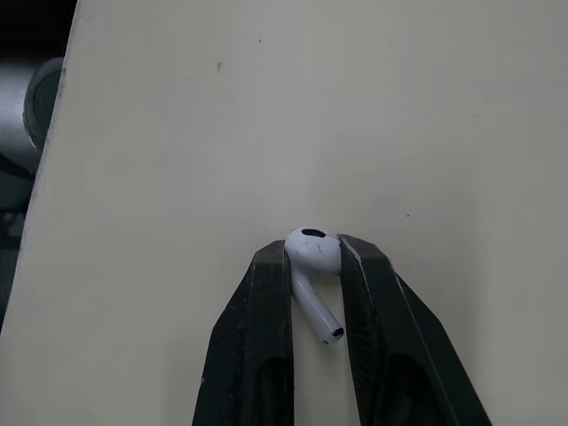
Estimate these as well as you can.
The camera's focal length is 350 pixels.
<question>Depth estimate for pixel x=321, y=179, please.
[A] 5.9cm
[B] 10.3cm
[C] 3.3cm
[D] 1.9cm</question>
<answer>[B] 10.3cm</answer>
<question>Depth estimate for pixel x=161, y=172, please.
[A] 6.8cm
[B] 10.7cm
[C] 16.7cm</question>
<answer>[B] 10.7cm</answer>
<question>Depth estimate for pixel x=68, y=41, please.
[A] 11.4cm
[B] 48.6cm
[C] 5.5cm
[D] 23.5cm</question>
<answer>[A] 11.4cm</answer>
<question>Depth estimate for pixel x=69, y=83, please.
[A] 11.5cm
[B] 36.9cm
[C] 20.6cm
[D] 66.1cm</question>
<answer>[A] 11.5cm</answer>
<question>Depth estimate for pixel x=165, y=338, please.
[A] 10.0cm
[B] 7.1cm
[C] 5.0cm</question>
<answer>[A] 10.0cm</answer>
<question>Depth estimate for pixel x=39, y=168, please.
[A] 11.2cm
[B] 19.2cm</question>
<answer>[A] 11.2cm</answer>
